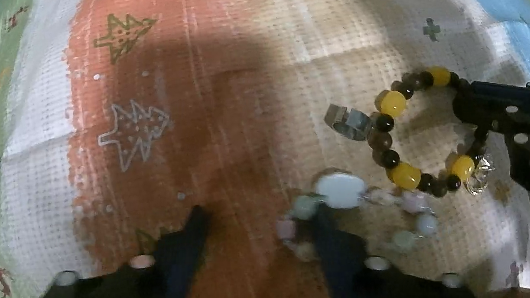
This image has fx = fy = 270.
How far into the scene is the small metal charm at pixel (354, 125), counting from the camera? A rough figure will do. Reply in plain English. Seen from the camera, the small metal charm at pixel (354, 125) lies at a depth of 12 cm.
